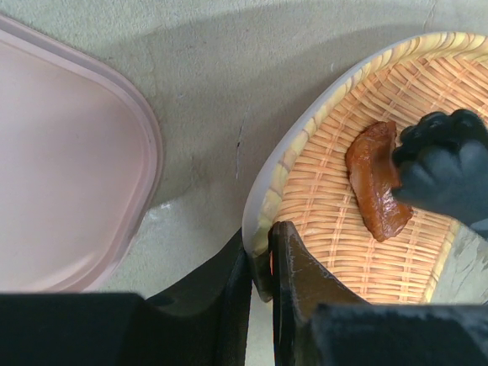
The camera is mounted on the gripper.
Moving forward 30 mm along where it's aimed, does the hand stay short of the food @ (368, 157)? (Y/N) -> Y
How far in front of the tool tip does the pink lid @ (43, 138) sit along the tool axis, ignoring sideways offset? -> That'd be 12 mm.
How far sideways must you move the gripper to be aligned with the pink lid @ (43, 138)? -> Best guess: 79 mm left.
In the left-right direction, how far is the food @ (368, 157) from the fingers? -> It's 50 mm right.
